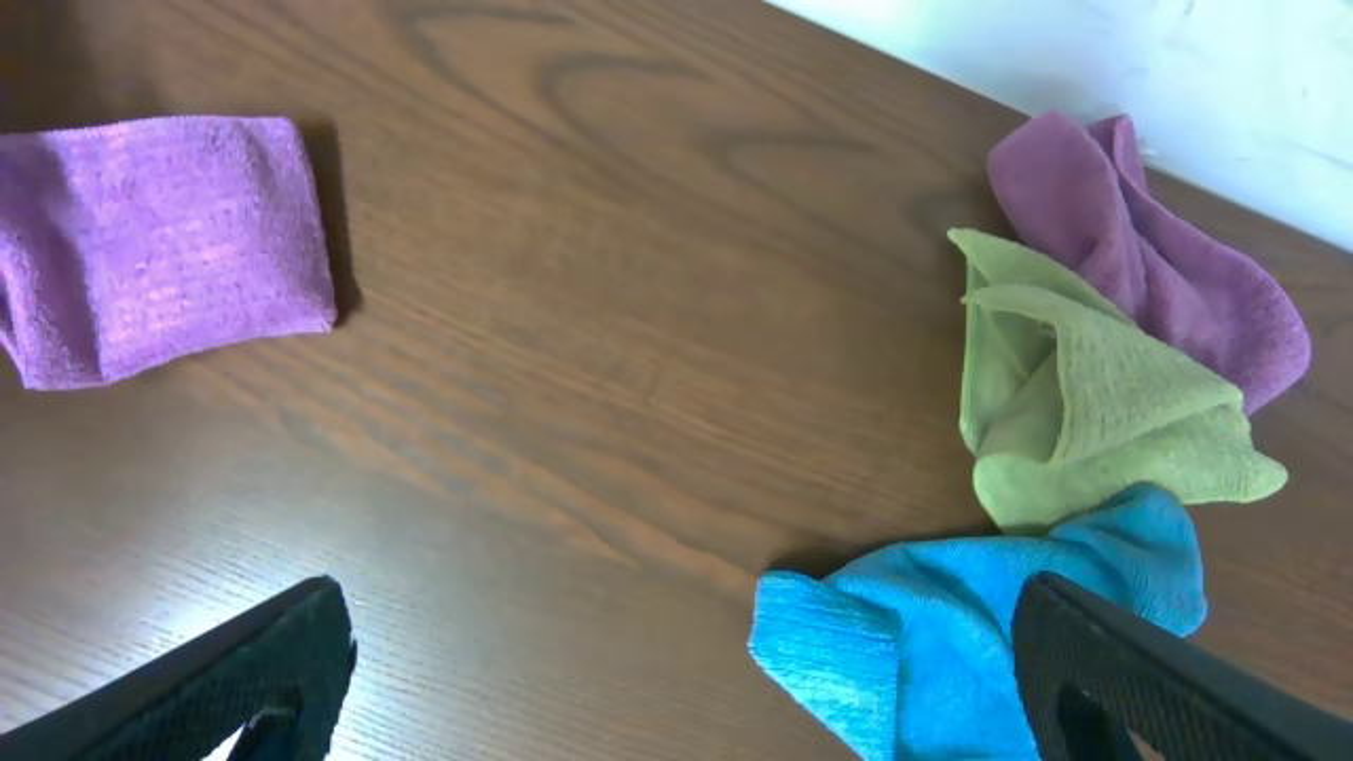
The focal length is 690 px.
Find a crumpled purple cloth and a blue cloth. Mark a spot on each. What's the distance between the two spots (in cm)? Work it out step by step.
Crumpled purple cloth: pixel (1153, 265), depth ≈ 38.4 cm
Blue cloth: pixel (994, 633), depth ≈ 35.7 cm
Offset in the image plane ≈ 22.3 cm
Depth offset = 38.4 − 35.7 = 2.7 cm
Straight-line distance = √(offset in the image plane² + depth offset²) = √(22.3² + 2.7²) = 22.5 cm
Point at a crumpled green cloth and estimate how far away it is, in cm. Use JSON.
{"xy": [1079, 402], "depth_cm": 32.0}
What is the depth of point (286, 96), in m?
0.39
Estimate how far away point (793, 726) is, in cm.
36.9
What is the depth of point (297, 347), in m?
0.37
